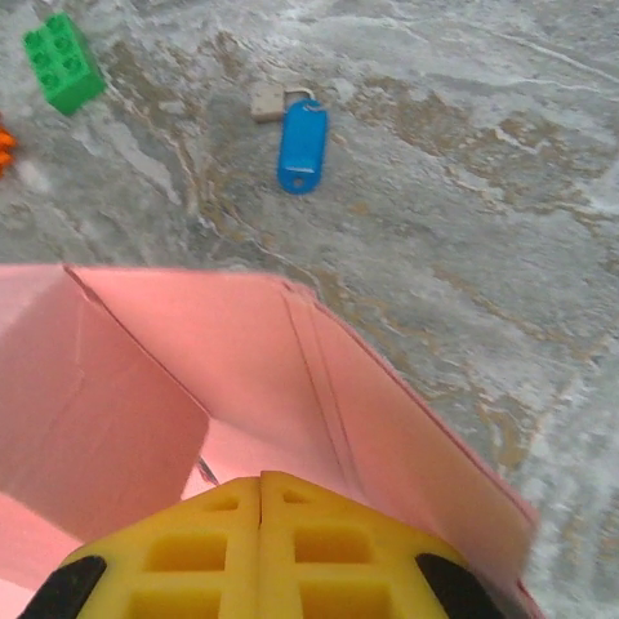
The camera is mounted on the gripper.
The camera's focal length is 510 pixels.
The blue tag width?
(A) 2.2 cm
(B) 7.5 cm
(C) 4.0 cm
A
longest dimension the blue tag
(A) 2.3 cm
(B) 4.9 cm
B
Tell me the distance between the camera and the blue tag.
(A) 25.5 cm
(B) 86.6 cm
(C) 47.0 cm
A
